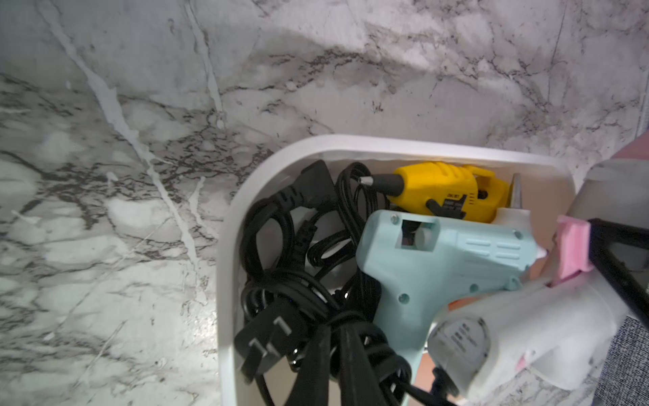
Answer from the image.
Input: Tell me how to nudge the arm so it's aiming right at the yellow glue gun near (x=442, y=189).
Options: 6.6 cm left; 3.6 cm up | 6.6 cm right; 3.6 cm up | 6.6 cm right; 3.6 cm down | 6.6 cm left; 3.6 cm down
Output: 6.6 cm right; 3.6 cm up
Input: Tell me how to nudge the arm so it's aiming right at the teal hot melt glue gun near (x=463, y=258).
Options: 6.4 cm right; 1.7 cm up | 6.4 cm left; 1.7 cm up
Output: 6.4 cm right; 1.7 cm up
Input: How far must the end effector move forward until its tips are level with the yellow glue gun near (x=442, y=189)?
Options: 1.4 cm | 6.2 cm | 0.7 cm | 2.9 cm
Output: 6.2 cm
